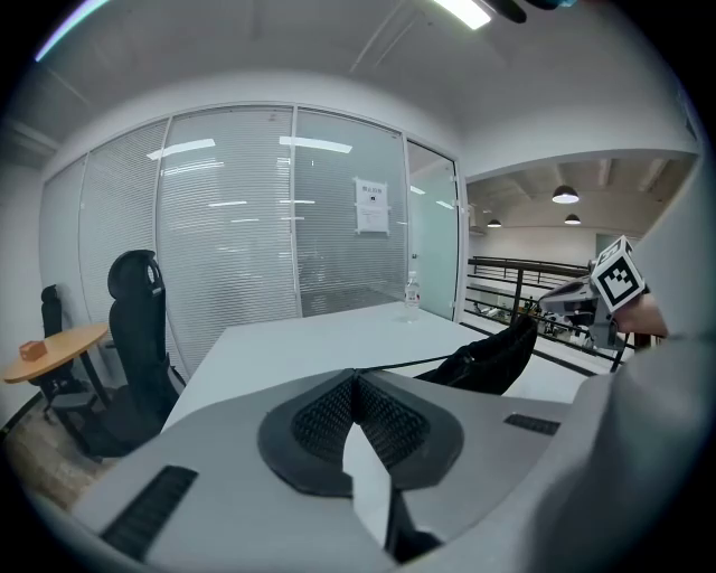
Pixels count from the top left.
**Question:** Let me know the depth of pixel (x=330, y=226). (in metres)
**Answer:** Depth: 1.290 metres.

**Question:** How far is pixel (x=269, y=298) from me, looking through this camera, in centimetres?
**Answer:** About 119.3 centimetres.

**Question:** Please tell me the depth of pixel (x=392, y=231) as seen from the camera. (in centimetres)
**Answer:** It's 152.5 centimetres away.

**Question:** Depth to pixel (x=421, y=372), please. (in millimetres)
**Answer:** Roughly 397 millimetres.

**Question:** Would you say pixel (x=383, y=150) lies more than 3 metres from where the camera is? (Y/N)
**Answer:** N

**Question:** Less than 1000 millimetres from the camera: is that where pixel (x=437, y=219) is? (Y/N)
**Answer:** N

